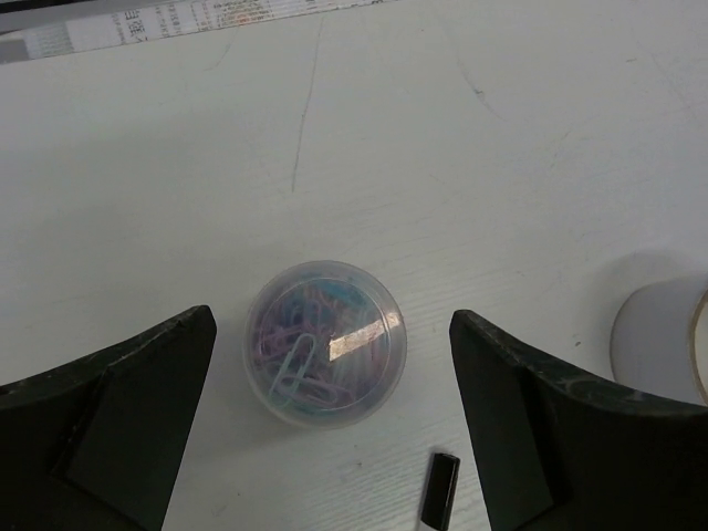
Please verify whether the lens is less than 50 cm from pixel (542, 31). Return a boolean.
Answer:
True
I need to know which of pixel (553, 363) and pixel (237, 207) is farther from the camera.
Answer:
pixel (237, 207)
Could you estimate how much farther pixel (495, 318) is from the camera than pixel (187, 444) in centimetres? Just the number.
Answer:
2.9
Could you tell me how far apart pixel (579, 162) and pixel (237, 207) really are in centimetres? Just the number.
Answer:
18.9
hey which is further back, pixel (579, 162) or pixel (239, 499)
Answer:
pixel (579, 162)
